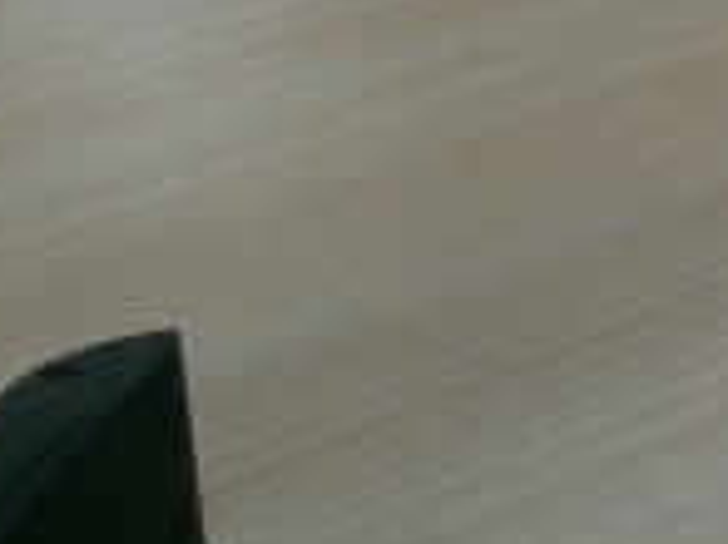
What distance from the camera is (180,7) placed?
0.591 ft

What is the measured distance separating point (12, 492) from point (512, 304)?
7.6 centimetres

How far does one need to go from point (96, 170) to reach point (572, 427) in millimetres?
77

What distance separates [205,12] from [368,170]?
4.5cm

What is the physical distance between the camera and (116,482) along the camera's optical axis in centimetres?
8.3

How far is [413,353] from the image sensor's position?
0.440 ft

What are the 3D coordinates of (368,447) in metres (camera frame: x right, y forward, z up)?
(0.001, 0.127, -0.020)

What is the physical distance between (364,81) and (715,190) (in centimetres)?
5.5

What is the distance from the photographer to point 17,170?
16.0cm

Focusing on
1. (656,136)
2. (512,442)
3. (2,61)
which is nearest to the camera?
(512,442)

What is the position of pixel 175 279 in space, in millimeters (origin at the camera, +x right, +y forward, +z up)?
(-23, 145, -1)

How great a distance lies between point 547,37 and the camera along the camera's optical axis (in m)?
0.168

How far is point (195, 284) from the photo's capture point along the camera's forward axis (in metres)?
0.144

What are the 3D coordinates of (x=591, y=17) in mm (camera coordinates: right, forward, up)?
(37, 170, 41)

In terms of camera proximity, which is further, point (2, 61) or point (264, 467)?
point (2, 61)

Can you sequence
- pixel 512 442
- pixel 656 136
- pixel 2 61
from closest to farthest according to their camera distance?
pixel 512 442
pixel 656 136
pixel 2 61

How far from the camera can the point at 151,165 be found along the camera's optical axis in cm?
15.9

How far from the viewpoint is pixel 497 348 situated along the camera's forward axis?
0.133 m

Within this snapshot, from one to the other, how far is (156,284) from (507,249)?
0.045 metres

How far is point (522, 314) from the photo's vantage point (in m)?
0.136

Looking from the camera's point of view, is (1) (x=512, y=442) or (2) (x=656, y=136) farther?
(2) (x=656, y=136)
